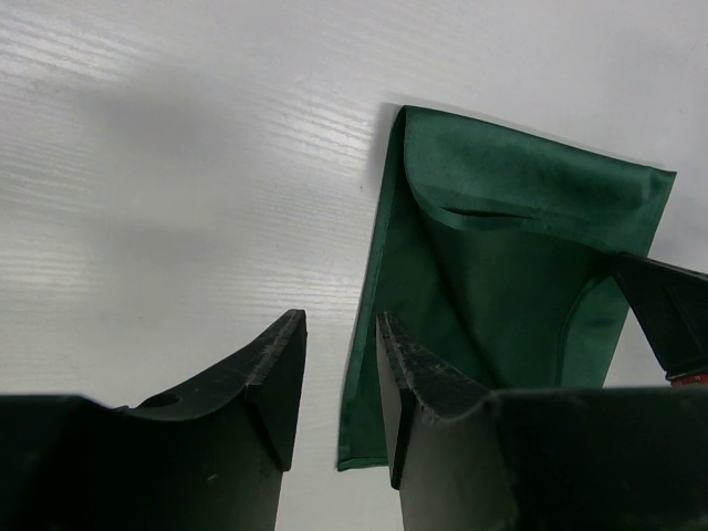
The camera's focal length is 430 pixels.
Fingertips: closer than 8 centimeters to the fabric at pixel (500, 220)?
No
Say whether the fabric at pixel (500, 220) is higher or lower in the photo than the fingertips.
Higher
